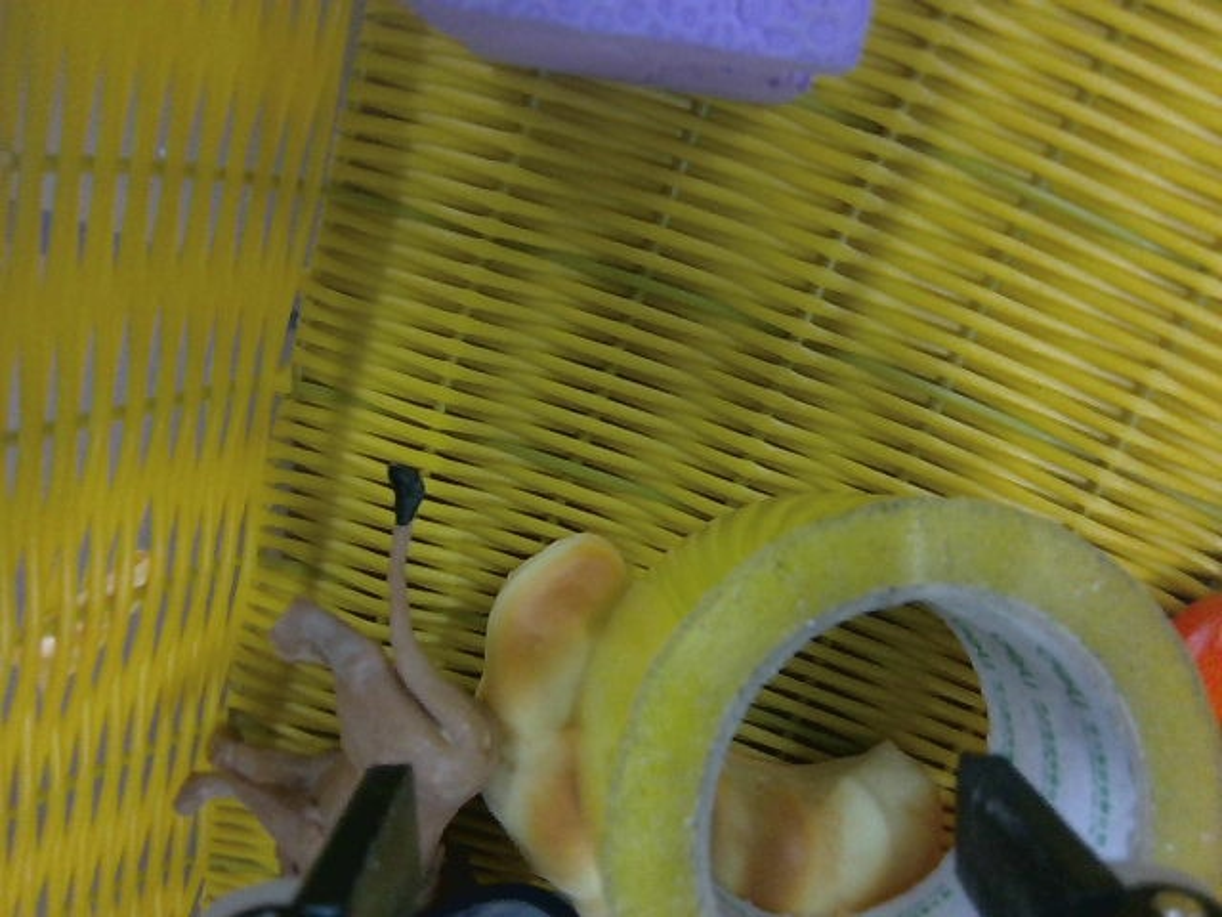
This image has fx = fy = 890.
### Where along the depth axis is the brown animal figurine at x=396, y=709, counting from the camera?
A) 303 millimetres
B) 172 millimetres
B)

